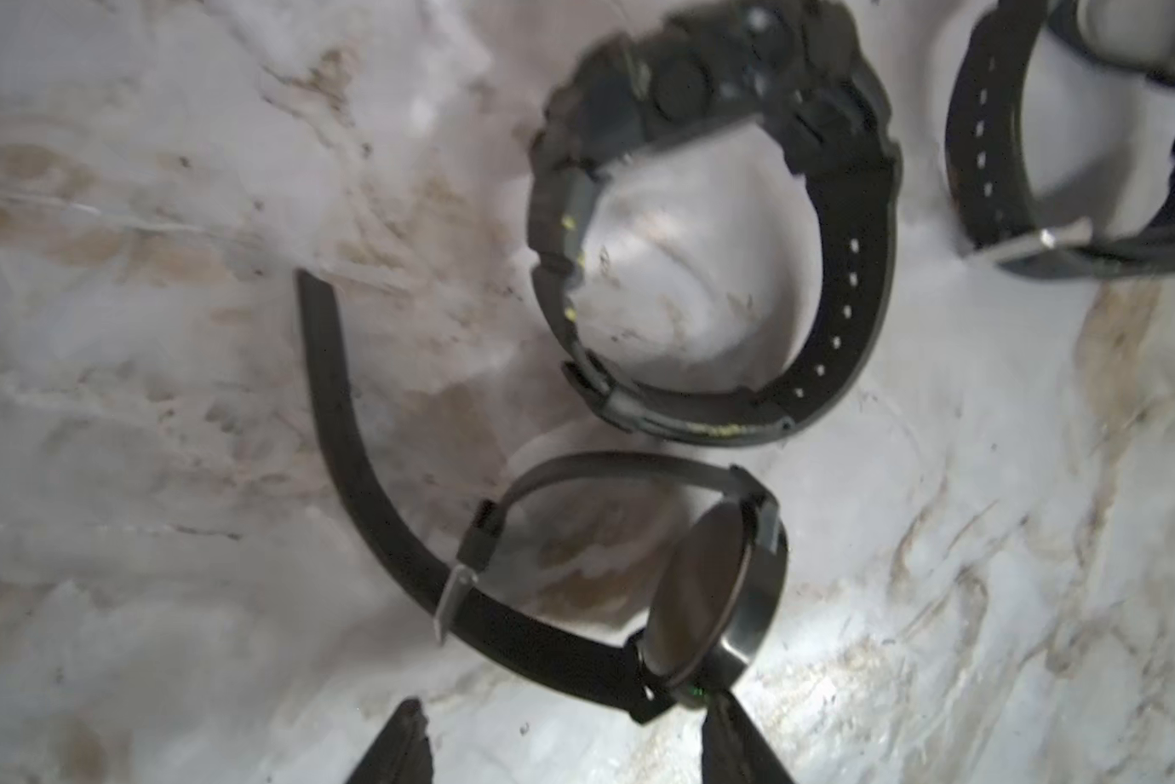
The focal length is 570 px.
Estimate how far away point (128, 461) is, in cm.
11.6
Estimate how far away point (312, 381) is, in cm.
12.2
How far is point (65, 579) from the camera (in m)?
0.114
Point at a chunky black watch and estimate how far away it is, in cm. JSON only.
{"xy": [748, 55], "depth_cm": 8.7}
